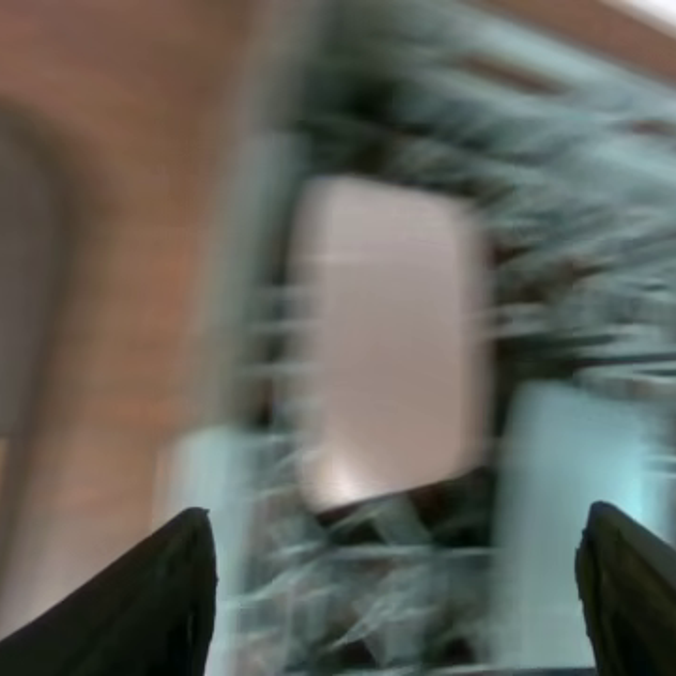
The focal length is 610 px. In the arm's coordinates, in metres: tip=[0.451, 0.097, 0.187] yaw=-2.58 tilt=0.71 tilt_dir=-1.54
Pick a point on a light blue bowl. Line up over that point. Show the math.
Light blue bowl: at (571, 491)
Going straight down, the gripper lands at: (215, 478)
Gap right in the image: about 0.115 m
Gap up in the image: about -0.001 m
Image right, in the arm's axes = (cos(yaw), sin(yaw)) = (cos(-2.58), sin(-2.58)) = (-0.846, -0.533)
Image up, in the arm's axes = (-sin(yaw), cos(yaw)) = (0.533, -0.846)
Move = gap right * image right + gap up * image up = 0.115 * (-0.846, -0.533) + (-0.001) * (0.533, -0.846) = (-0.098, -0.060) m
New position = tip + move = (0.451, 0.097) + (-0.098, -0.060) = (0.353, 0.037) m
Distance to move = sqrt((-0.098)^2 + (-0.060)^2) = 0.115 m
Lined up before moving (within 0.02 m)? 0.115 >= 0.02, so no
